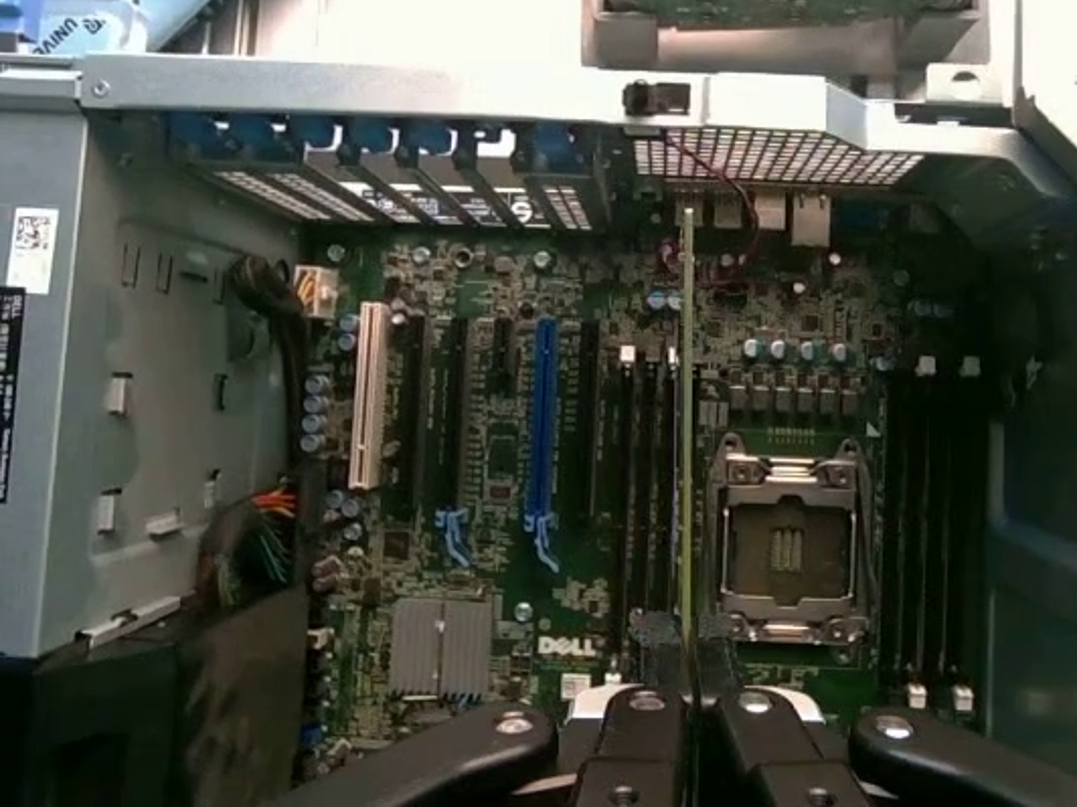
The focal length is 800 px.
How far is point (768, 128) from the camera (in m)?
0.233
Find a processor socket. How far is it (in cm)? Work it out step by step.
Location: (794, 514)
Opposite edges: (787, 641), (792, 457)
Size in pixels = √((792 − 787)² + (641 − 457)²) = 184 px
True size ≈ 8.4 cm
Depth = focal length × true size / size in pixels = 800 × 8.4 / 184 = 36.5 cm
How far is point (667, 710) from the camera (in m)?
0.098
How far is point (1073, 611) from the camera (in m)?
0.289
